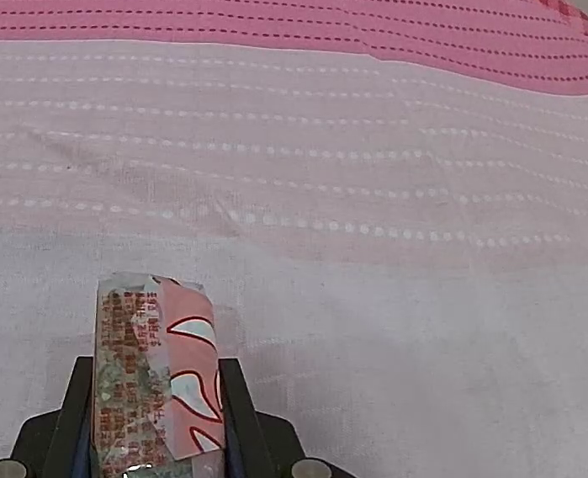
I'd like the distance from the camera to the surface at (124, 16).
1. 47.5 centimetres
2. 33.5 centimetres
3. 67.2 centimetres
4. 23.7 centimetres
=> 4.
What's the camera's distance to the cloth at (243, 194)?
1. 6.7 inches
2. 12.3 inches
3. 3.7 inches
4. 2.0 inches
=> 1.
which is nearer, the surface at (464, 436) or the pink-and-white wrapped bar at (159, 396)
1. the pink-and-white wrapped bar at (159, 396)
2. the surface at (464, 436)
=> 1.
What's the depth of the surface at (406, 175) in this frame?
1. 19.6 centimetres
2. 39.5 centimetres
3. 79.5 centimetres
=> 1.
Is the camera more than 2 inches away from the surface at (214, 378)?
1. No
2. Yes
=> 2.
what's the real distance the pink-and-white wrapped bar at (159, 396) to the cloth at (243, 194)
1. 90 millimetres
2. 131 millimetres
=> 1.
